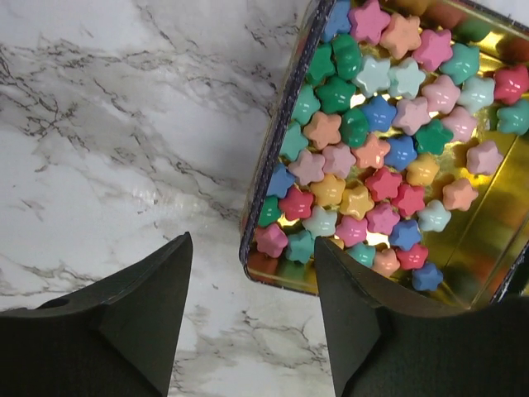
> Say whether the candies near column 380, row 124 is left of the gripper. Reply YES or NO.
NO
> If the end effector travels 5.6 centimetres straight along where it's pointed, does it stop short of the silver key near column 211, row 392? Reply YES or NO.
I'd need a view that shows the silver key, and this one doesn't.
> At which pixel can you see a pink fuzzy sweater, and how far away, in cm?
I don't see any pink fuzzy sweater in this image.
